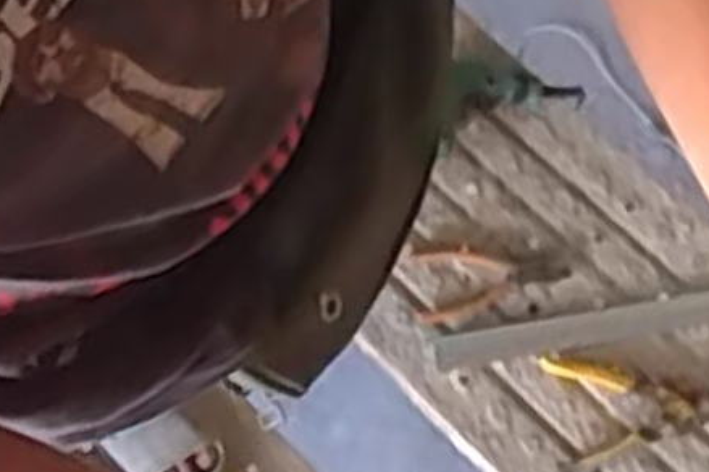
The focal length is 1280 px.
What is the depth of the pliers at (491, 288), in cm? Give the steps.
Edge pixels: (410, 255), (570, 275)
Actual size parallel to the image plane ≈ 19.1 cm
Size in the image = √((570 − 410)² + (275 − 255)²) = 161 px
Distance = focal length × actual size ÷ size in the image = 1280 × 19.1 ÷ 161 = 151.9 cm
